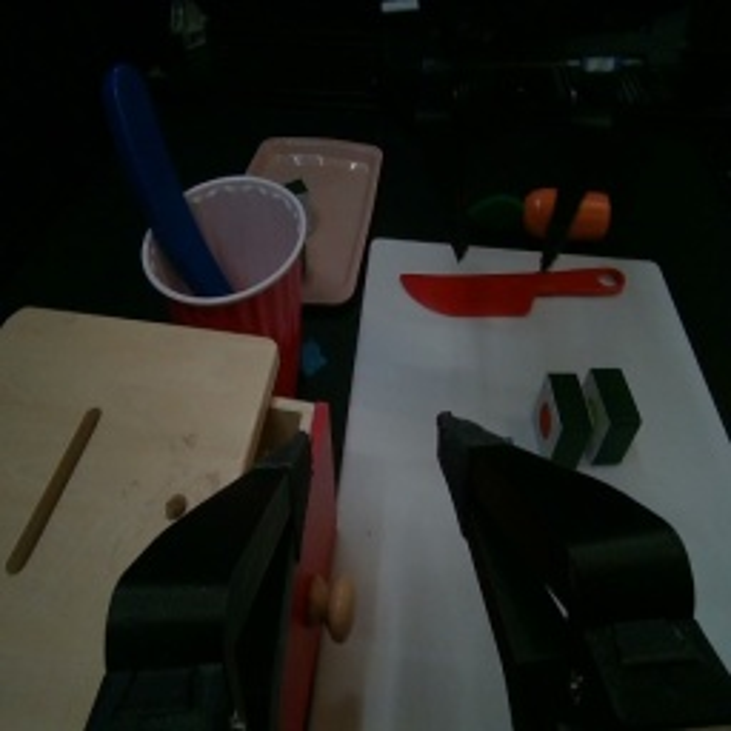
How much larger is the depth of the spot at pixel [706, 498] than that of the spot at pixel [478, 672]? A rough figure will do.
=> 5 centimetres behind.
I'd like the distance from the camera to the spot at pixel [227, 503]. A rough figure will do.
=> Approximately 10 centimetres.
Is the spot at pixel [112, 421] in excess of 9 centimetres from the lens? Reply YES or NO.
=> YES
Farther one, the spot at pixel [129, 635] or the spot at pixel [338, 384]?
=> The spot at pixel [338, 384] is farther.
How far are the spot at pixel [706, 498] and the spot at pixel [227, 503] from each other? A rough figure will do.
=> Approximately 31 centimetres.
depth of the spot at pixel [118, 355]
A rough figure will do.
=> Roughly 21 centimetres from the viewpoint.
